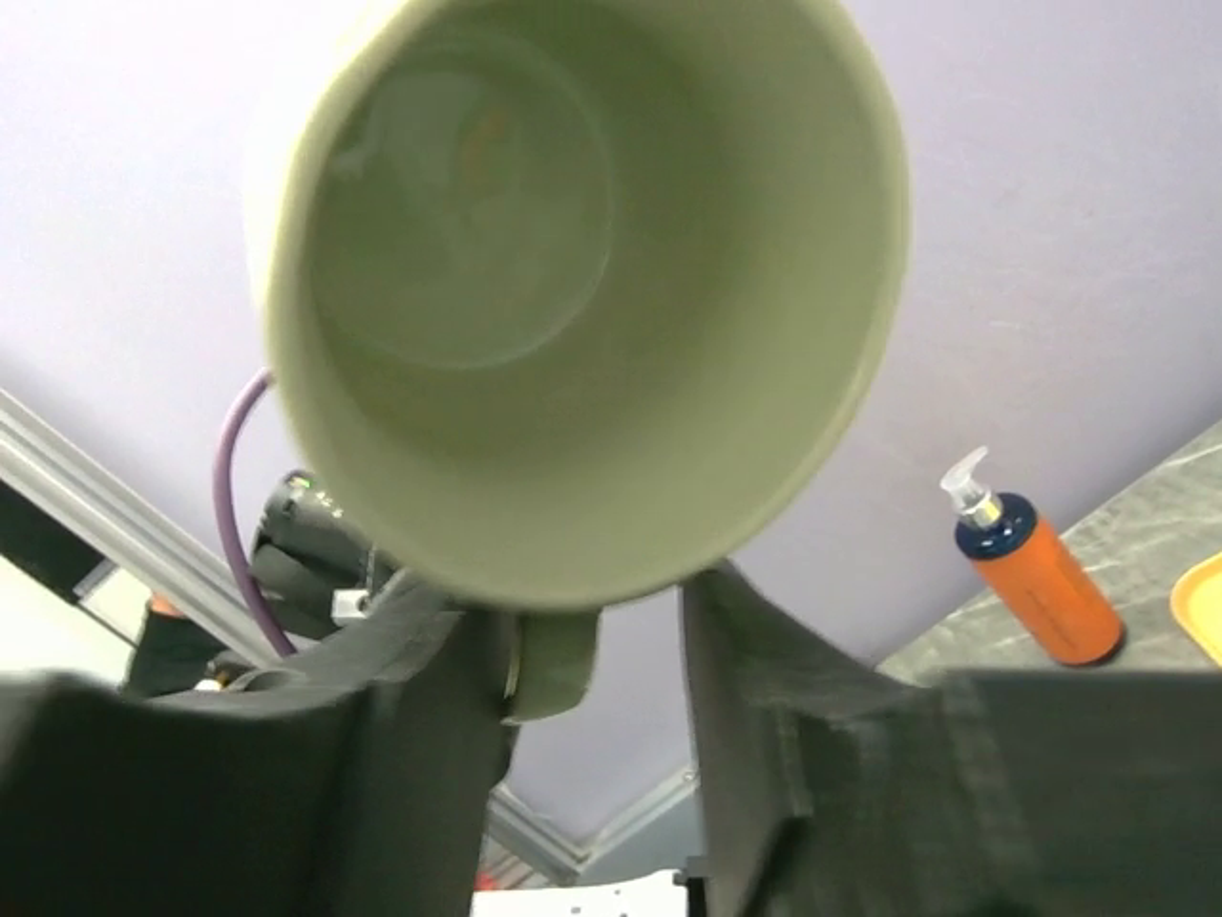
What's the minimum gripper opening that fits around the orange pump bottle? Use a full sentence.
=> A grasp on the orange pump bottle requires a jaw opening of about 5.4 cm.
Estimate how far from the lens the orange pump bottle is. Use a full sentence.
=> Seen from the camera, the orange pump bottle lies at a depth of 49.6 cm.
